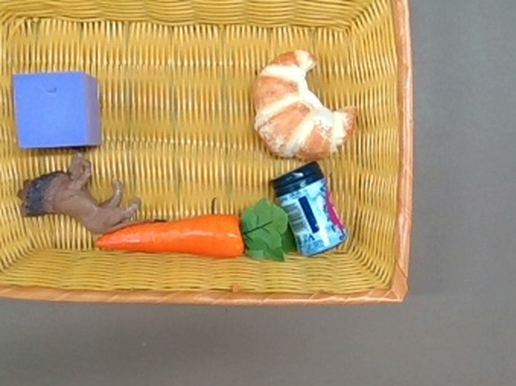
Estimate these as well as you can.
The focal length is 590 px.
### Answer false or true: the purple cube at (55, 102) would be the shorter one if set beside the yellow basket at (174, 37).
True.

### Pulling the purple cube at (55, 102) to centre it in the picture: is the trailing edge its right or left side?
Left.

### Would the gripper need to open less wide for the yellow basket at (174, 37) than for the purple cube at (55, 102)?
No.

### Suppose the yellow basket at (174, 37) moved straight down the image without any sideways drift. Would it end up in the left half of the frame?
Yes.

